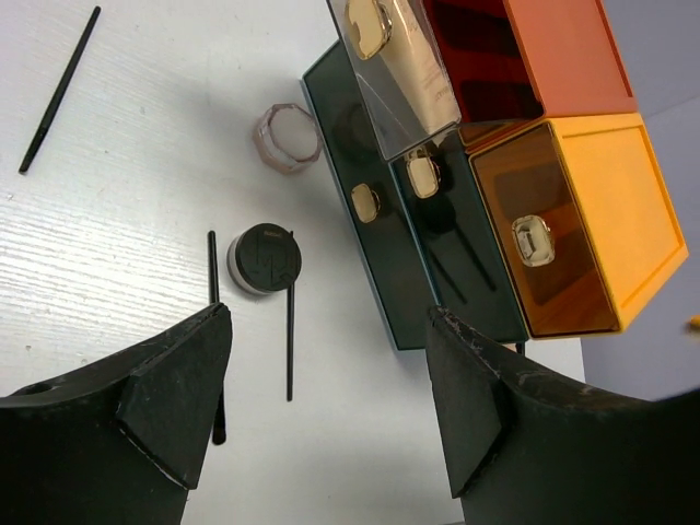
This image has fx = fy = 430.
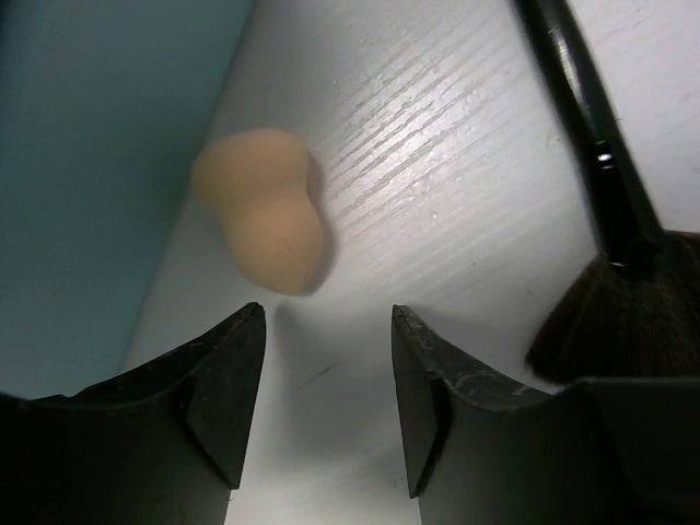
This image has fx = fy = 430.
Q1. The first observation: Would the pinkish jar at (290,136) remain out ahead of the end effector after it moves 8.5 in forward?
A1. Yes.

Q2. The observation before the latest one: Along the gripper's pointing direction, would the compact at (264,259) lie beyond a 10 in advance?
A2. No.

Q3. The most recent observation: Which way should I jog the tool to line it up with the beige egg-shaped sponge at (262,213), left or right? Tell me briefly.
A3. Going by the photo, left.

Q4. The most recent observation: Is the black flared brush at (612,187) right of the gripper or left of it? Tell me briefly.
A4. Confirmed: right.

